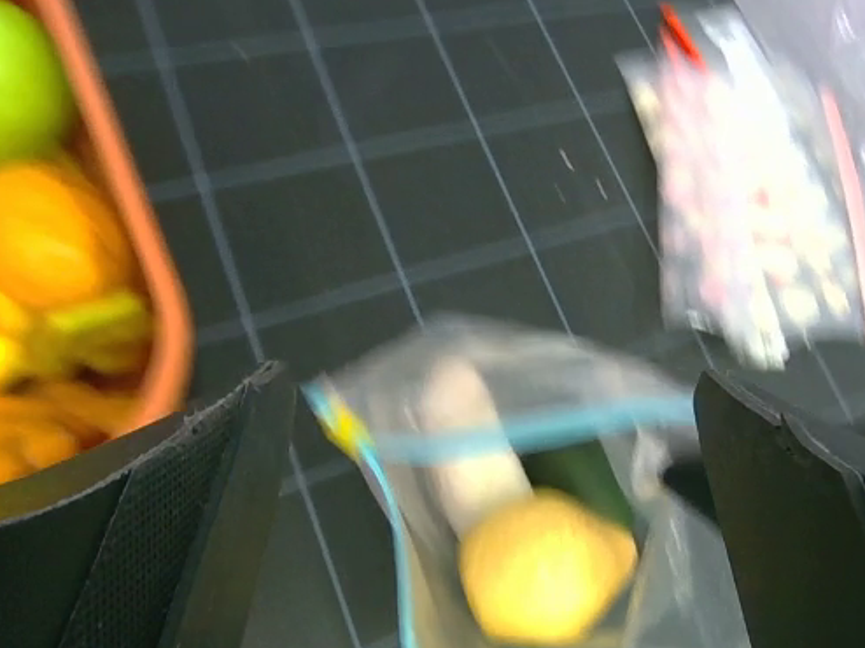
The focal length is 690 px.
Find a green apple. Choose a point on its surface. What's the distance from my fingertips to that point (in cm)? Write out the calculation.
Where the fingertips would meet: at (495, 387), depth ≈ 14.9 cm
Green apple: at (9, 90), depth ≈ 30.7 cm
Forward = object depth − fingertip depth = 30.7 − 14.9 = 15.8 cm
Right of the fingertips ≈ -22.3 cm
Down from the fingertips ≈ -11.4 cm
Distance = √(forward² + right² + down²) = √(15.8² + (-22.3)² + (-11.4)²) = 29.6 cm
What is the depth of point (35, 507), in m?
0.075
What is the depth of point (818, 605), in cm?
9.4
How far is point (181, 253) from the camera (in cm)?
45.0
